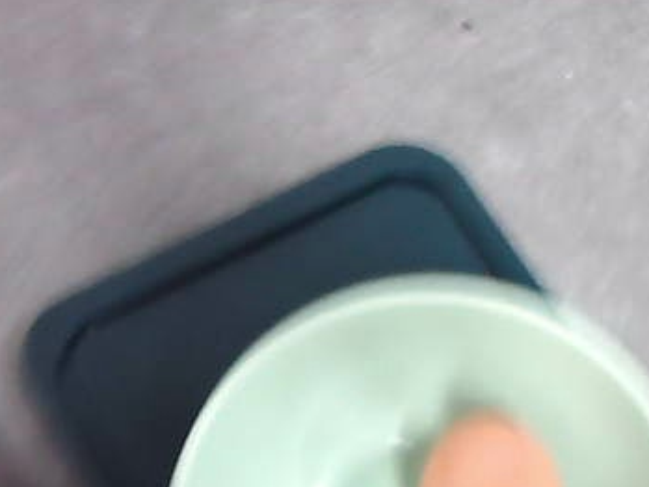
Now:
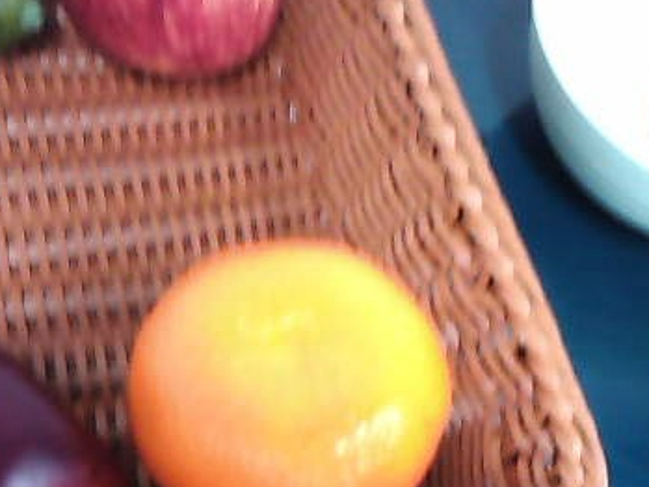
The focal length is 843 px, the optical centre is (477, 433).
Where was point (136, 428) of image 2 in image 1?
out of view
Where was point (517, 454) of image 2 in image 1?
out of view
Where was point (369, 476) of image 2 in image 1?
out of view
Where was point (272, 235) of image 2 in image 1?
out of view
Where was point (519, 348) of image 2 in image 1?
out of view
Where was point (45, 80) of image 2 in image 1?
out of view
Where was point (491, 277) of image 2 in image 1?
out of view
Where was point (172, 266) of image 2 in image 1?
out of view
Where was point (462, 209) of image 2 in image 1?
out of view
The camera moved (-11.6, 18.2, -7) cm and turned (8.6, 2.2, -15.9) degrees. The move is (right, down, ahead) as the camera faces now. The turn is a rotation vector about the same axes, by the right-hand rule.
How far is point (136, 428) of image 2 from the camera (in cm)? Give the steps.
Match in image 1: out of view, so can't triangulate
Estimated depth: about 19.5 cm
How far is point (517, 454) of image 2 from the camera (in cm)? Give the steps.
Match in image 1: out of view, so can't triangulate
Estimated depth: about 21.1 cm
